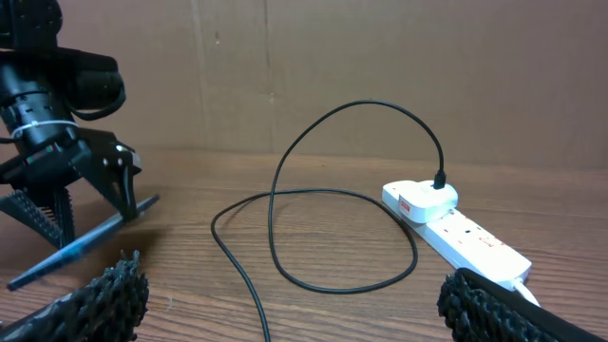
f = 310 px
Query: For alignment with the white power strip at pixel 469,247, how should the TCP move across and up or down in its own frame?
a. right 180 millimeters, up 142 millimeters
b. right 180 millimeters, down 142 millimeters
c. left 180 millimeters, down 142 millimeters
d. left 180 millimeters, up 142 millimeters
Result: b.
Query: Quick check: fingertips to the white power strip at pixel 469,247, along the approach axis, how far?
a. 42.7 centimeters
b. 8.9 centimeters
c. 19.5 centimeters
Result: c.
